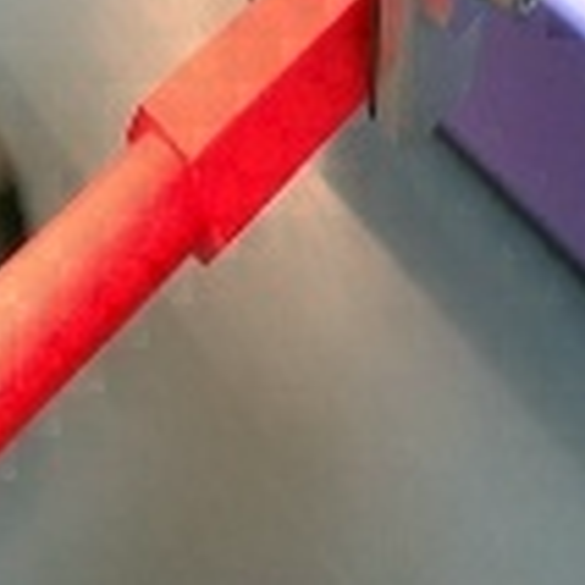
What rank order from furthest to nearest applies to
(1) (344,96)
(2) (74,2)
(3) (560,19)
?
(2) (74,2), (3) (560,19), (1) (344,96)

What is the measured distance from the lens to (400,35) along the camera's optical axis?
0.133 metres

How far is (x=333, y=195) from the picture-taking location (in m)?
0.241

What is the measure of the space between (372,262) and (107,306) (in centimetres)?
11.3

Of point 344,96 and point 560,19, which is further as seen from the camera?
point 560,19

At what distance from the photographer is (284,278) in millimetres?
226

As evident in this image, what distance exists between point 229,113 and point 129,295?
1.01 inches

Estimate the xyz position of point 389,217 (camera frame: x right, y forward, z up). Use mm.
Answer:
(27, 238, 16)

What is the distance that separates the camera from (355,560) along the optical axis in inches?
7.55

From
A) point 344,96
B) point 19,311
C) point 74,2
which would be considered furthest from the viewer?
point 74,2

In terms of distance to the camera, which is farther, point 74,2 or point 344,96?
point 74,2

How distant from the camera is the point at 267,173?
139 millimetres

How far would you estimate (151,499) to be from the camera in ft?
0.640

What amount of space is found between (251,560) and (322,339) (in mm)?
47

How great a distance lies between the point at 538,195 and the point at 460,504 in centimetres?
7.1

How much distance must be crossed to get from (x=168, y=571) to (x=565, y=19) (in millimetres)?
132

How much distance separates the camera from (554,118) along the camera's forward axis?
0.217 m

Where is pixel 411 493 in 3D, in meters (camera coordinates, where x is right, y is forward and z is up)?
(0.027, 0.200, -0.034)

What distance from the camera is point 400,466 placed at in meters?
0.203

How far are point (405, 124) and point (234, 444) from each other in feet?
0.265

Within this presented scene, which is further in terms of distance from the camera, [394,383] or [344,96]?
[394,383]

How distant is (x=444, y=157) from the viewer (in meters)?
0.251

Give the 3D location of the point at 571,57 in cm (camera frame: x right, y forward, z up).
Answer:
(6.8, 20.5, 4.3)
